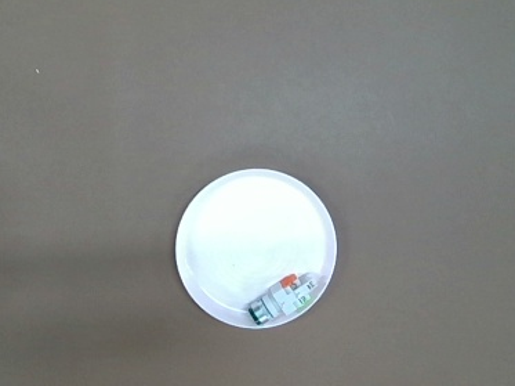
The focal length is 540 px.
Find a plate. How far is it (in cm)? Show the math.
Pixel: (254, 228)
Edges: (176, 249), (336, 249)
Span in pixels = 336 - 176 = 160 px
Real span ≈ 18.5 cm
Depth = focal length * real span / span in pixels = 540 * 18.5 / 160 = 62.4 cm
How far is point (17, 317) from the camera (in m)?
0.65
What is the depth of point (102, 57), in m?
0.60
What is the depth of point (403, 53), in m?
0.60
